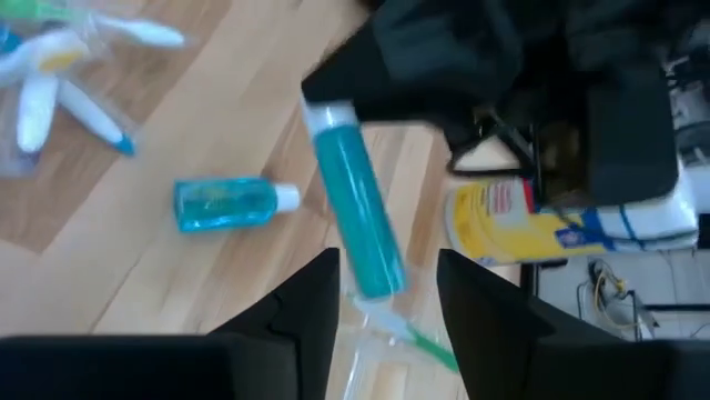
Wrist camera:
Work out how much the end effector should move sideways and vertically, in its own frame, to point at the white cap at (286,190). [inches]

It's 2.5 inches left and 1.4 inches down.

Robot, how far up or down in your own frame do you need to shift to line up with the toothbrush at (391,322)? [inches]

Jog 4.9 inches down.

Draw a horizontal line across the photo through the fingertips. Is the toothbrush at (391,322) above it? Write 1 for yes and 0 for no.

0.

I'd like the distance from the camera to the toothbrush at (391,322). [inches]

About 10.7 inches.

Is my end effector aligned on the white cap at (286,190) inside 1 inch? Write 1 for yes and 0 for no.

0

